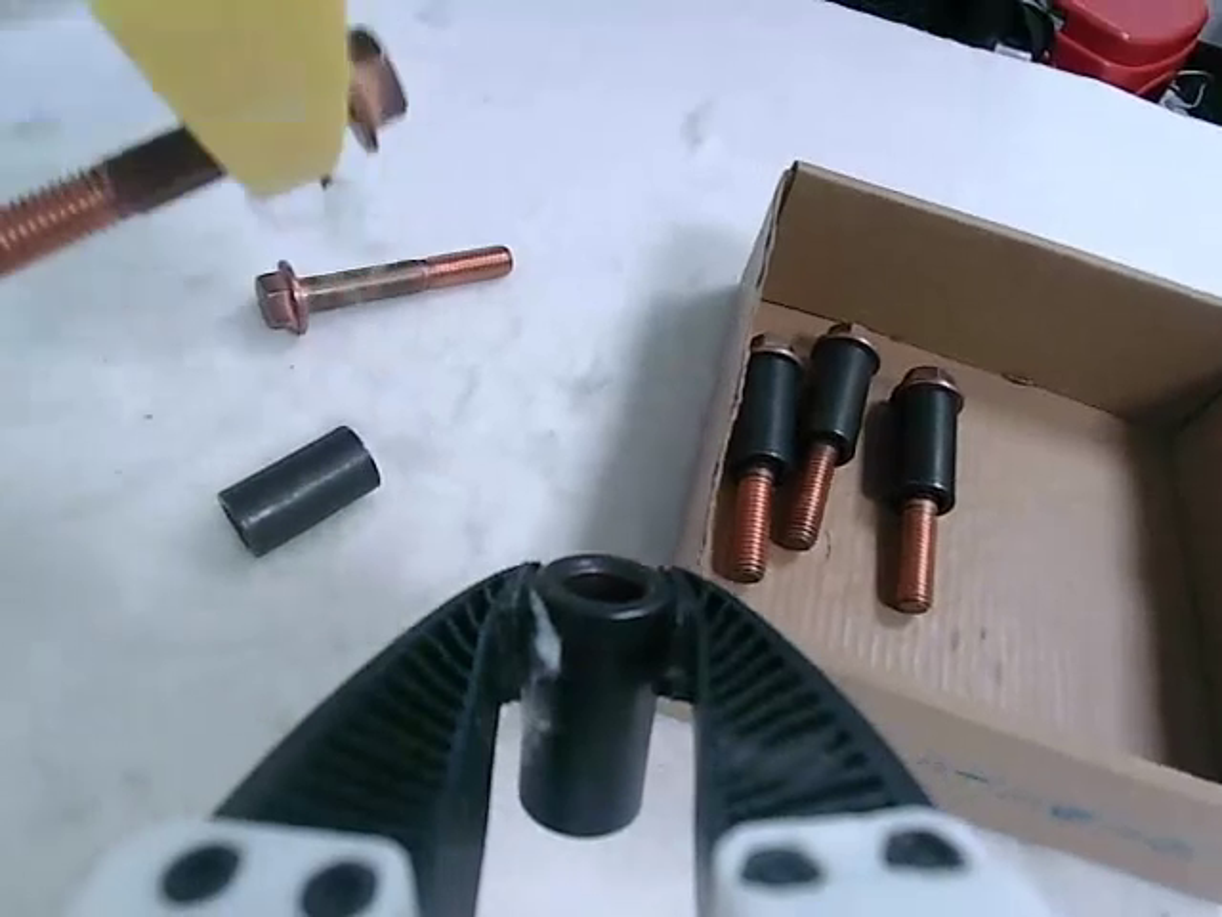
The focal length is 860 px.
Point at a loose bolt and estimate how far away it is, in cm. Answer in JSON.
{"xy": [384, 281], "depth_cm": 24.4}
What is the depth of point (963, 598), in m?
0.23
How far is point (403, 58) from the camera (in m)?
0.32
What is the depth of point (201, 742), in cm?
18.0
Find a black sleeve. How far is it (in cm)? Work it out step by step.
Position in the image: (589, 717)
Endpoints: (548, 828), (618, 558)
Size in the image = √((618 - 548)² + (828 - 558)²) = 279 px
Actual size ≈ 4.1 cm
Distance = focal length · actual size / size in the image = 860 · 4.1 / 279 = 12.6 cm
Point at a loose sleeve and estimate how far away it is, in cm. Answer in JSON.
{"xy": [298, 490], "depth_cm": 19.7}
